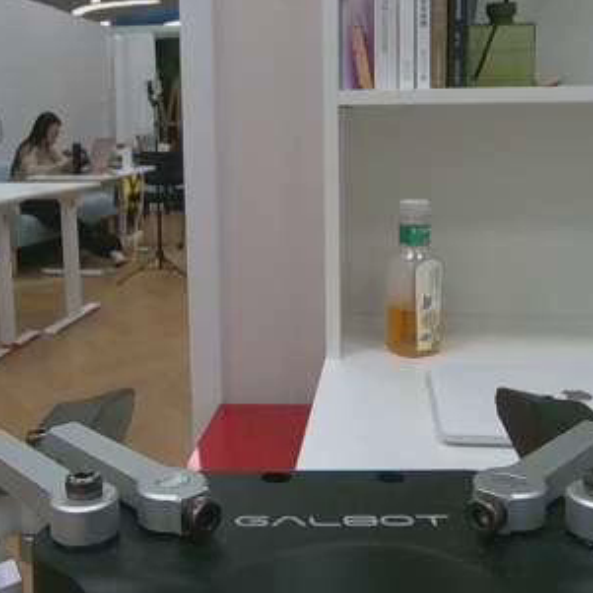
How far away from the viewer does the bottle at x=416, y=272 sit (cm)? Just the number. 99.2
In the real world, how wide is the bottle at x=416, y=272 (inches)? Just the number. 2.7
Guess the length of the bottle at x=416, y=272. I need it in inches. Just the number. 8.1
